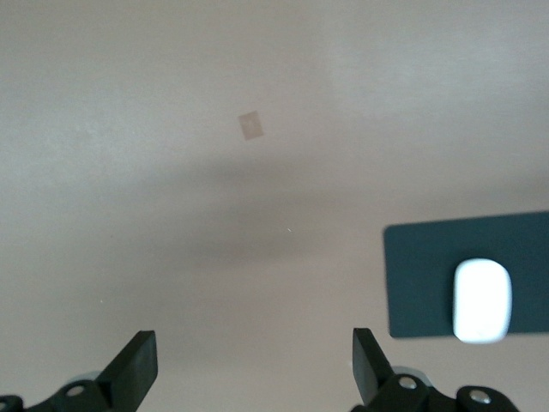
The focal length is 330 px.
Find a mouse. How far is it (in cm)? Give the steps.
Location: (483, 292)
Endpoints: (454, 301), (511, 301)
Size in the image = 511 − 454 = 57 px
Actual size ≈ 6.5 cm
Depth = focal length × actual size ÷ size in the image = 330 × 6.5 ÷ 57 = 37.6 cm
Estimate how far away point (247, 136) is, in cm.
39.7
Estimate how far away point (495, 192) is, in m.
0.38
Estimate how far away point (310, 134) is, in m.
0.39
